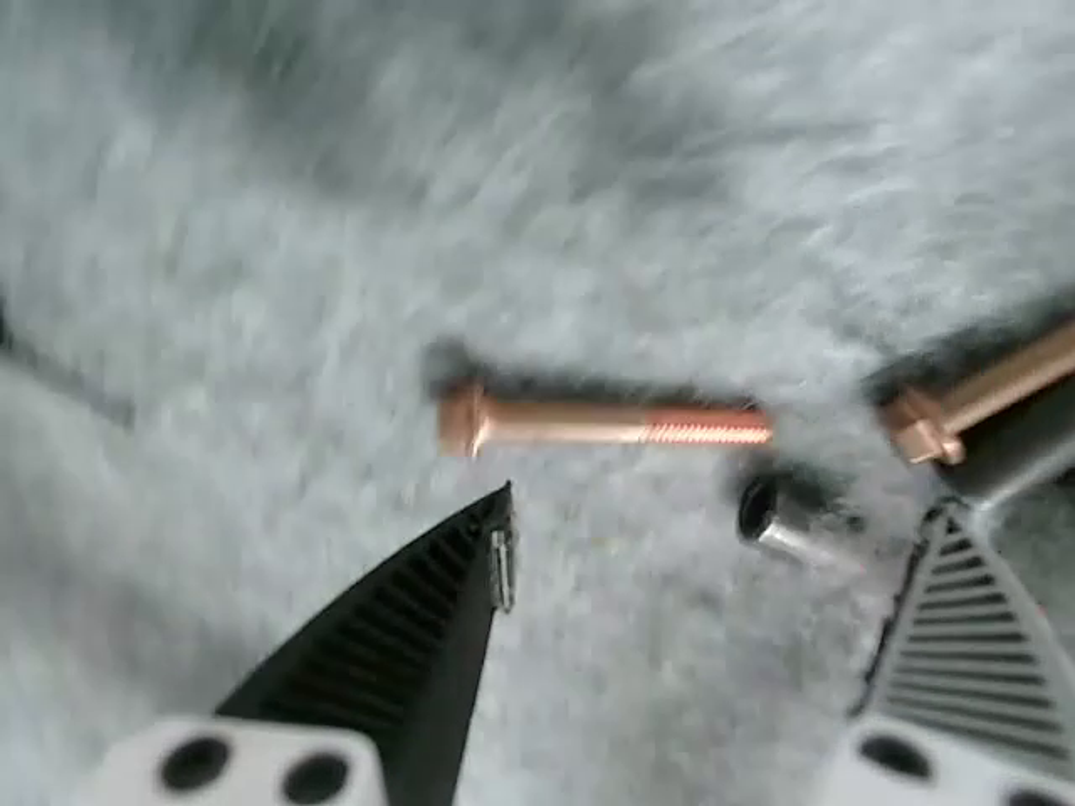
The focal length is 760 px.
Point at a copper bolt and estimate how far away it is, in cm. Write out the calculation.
Position in the image: (476, 418)
Edge pixels: (440, 421), (739, 409)
Size in pixels = √((739 - 440)² + (421 - 409)²) = 299 px
Actual size ≈ 7.4 cm
Depth = focal length × actual size / size in pixels = 760 × 7.4 / 299 = 18.8 cm
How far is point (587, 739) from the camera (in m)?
0.24
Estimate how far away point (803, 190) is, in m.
0.17
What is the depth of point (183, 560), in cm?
20.5
